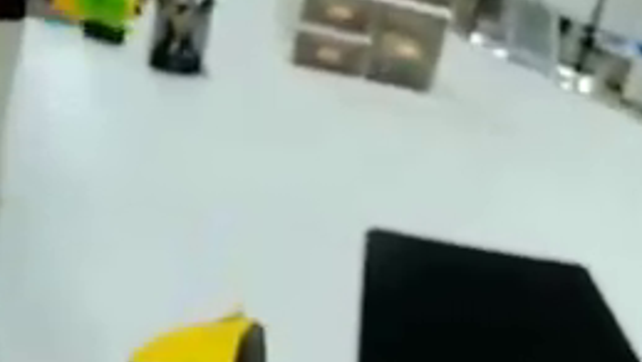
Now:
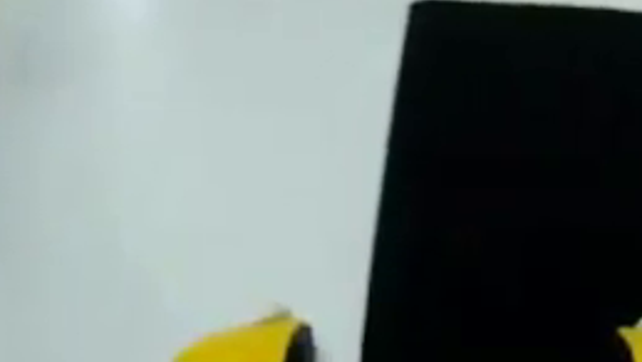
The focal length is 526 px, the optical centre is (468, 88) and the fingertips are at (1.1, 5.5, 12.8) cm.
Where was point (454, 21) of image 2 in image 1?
[402, 251]
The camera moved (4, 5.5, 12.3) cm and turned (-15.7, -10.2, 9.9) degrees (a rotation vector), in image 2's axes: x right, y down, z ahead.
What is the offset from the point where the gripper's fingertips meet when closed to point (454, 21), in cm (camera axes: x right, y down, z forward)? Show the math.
Same point in image 1: (402, 251)
Lens distortion: too large to triangulate
Depth by eye ≈ 29.2 cm
Right of the camera = (x − centre x) × depth / focal length = (454 − 468) × 29.2 / 526 = -0.8 cm
Down from the camera = (y − centre y) × depth / focal length = (21 − 88) × 29.2 / 526 = -3.7 cm
Offset = (right, down, depth) − fingertips = (-0.8, -3.7, 29.2) − (1.1, 5.5, 12.8) = (-1.9, -9.2, 16.4) cm
Between the fingers? no
